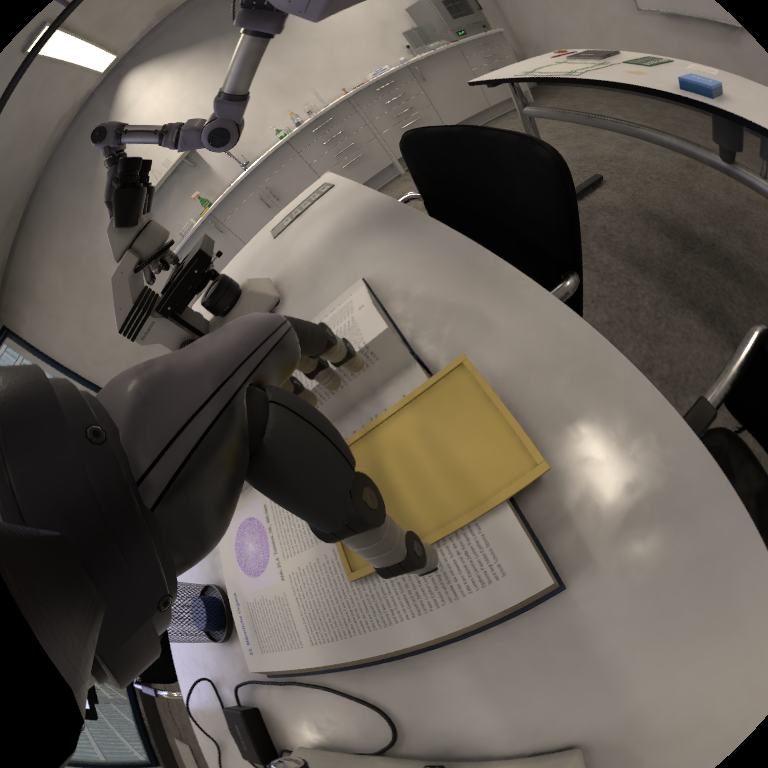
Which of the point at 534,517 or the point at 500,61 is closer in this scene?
the point at 534,517

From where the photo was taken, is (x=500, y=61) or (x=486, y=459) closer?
(x=486, y=459)

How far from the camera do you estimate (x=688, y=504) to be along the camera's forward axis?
0.11 metres

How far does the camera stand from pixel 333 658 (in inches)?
6.48

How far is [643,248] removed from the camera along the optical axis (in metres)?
0.87

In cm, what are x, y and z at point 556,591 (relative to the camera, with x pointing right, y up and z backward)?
(10.7, -12.9, -13.8)

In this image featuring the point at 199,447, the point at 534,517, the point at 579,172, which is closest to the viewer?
the point at 199,447

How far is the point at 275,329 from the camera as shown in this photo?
0.338 feet

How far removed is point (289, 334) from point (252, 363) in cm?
3.4

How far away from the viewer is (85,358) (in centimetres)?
262.6

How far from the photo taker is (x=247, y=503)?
0.28 metres

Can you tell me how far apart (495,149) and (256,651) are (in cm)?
63.7

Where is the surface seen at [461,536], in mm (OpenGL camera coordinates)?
(48, -94, -169)

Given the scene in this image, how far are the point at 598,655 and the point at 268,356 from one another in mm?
243

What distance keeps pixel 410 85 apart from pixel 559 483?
299.7 cm

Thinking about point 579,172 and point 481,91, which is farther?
point 481,91

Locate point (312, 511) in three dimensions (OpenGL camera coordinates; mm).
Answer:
(-21, -37, -81)

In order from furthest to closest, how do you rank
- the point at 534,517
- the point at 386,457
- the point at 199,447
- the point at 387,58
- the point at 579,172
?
1. the point at 387,58
2. the point at 579,172
3. the point at 386,457
4. the point at 534,517
5. the point at 199,447

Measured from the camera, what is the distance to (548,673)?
110 millimetres

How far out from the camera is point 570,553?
0.481 ft

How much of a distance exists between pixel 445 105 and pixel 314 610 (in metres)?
3.22

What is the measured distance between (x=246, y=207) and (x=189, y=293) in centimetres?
222.8

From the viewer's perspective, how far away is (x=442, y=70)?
5.311 ft
